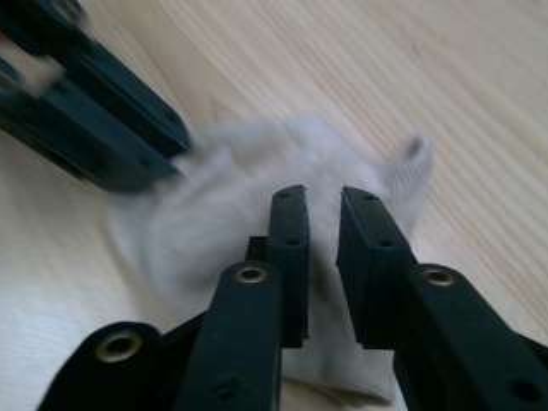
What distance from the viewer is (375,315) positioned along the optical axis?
0.242 ft

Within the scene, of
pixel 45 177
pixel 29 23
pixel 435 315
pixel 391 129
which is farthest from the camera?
pixel 391 129

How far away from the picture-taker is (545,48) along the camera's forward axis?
0.20m

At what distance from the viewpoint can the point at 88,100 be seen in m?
0.10

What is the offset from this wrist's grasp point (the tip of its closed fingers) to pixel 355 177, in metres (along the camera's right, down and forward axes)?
(0.015, -0.017, 0.020)

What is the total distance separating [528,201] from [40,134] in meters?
0.17

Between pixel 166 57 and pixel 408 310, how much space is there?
0.473ft

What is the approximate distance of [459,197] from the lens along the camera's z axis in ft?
0.47

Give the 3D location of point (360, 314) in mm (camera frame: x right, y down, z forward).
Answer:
(18, 22, 75)

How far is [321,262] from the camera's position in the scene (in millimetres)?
105

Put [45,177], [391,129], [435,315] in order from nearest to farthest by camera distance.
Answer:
[435,315], [45,177], [391,129]

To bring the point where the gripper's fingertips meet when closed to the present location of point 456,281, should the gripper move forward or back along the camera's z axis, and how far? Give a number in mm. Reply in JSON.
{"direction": "back", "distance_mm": 48}

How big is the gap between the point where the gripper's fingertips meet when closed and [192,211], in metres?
0.04

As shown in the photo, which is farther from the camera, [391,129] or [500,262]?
[391,129]

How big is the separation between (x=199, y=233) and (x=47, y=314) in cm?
4.8

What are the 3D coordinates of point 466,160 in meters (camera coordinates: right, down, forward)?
(0.082, -0.019, 0.154)

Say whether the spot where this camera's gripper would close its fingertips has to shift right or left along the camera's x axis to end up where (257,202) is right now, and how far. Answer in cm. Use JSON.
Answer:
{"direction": "left", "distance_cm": 1.9}

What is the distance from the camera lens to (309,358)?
0.09 metres

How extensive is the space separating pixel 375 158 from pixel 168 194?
81 millimetres

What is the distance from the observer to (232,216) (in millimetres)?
114

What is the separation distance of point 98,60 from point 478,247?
0.458 feet

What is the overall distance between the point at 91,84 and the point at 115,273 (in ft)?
0.18

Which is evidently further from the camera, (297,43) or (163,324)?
(297,43)

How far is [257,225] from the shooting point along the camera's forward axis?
11.1cm

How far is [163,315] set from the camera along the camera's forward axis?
0.11 meters

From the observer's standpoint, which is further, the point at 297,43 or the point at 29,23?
the point at 297,43

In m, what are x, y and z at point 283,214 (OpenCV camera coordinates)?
(0.002, 0.002, 0.082)
